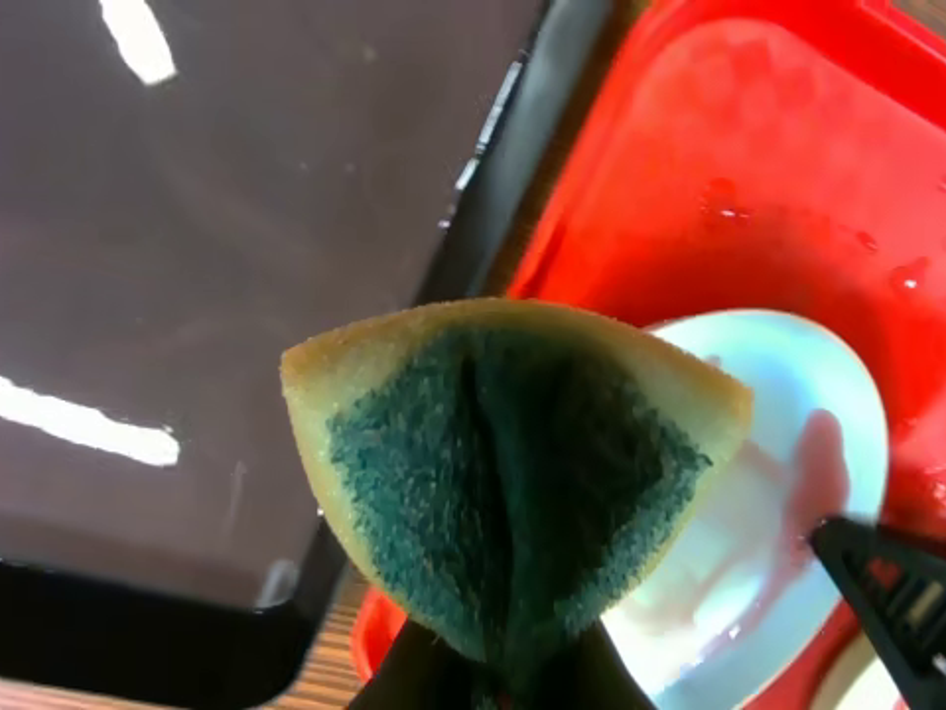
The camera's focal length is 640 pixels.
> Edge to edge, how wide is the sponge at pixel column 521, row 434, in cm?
4.6
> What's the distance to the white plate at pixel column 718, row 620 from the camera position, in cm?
28.2
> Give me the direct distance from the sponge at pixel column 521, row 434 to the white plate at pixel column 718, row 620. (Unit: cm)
24.9
